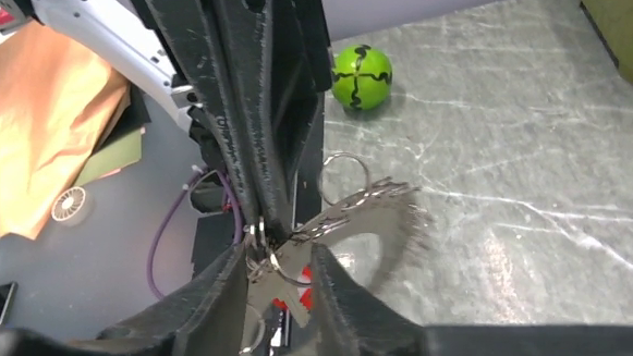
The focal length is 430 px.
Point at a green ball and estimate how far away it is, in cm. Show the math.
Position in the image: (363, 73)
Endpoints: (362, 45), (362, 109)
Apparent span = 109 - 45 = 64 px
True span ~ 7.8 cm
Depth = focal length * true span / apparent span = 430 * 7.8 / 64 = 52.4 cm
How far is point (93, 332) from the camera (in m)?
0.523
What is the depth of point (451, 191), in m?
0.472
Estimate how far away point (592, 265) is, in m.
0.384
